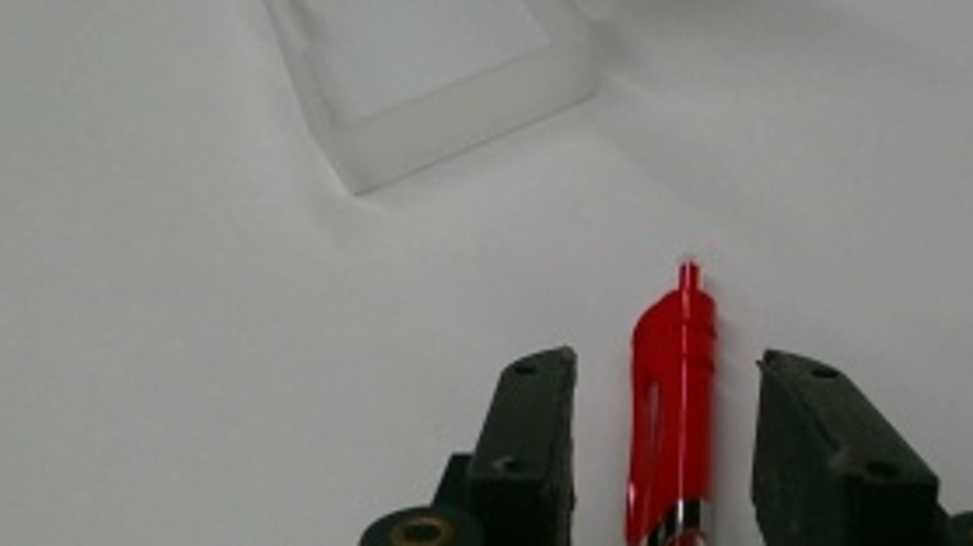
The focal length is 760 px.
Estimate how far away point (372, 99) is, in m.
0.213
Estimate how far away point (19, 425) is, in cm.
17.2
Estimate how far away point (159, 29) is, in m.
0.252
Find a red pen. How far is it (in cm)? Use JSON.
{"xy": [677, 327], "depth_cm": 15.0}
